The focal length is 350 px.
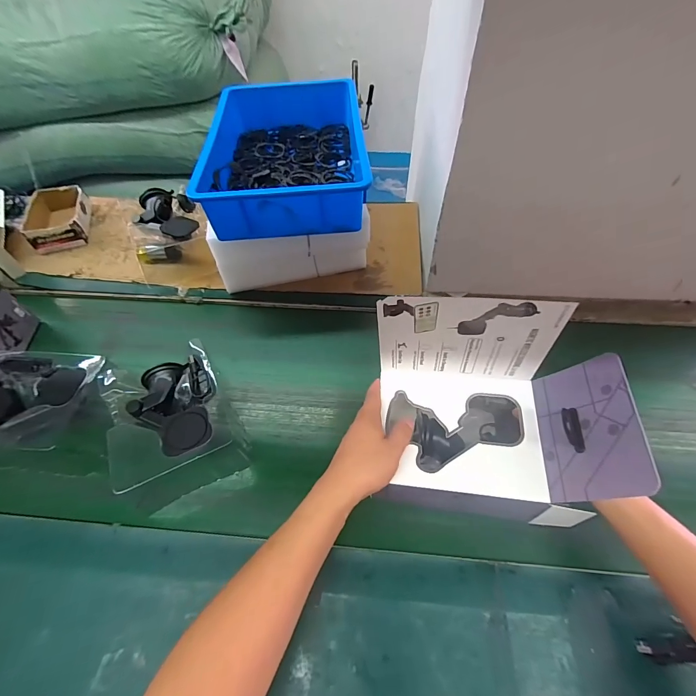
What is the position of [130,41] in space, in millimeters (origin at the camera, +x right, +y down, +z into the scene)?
(-717, -1011, 1162)

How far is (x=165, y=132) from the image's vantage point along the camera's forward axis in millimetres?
1427

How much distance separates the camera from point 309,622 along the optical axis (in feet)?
1.291

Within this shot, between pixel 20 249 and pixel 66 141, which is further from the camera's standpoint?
pixel 66 141

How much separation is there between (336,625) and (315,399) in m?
0.291

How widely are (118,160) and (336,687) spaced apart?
1.930 metres

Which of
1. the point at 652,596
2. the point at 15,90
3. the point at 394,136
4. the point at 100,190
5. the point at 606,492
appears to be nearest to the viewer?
the point at 606,492

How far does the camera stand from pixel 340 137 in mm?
761

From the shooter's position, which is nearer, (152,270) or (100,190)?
(152,270)

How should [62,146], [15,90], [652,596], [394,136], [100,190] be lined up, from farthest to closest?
[394,136]
[100,190]
[62,146]
[15,90]
[652,596]

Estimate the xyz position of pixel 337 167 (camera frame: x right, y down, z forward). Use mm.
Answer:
(-20, -359, 699)

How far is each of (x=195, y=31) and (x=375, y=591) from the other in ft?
5.252

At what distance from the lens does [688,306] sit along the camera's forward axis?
66.3 centimetres

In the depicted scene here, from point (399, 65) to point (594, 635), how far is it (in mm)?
2521

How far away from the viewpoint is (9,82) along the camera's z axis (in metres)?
1.288

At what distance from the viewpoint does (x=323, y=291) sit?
71.1 cm

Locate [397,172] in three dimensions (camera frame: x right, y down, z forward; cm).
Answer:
(33.2, -118.8, 238.1)

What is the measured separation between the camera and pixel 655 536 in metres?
0.331

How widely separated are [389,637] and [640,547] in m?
0.271

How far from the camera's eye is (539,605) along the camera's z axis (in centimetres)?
39.7

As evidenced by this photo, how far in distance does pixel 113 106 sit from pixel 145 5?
14.95 inches

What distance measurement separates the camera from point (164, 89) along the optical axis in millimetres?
1272

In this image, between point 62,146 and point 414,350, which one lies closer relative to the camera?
point 414,350
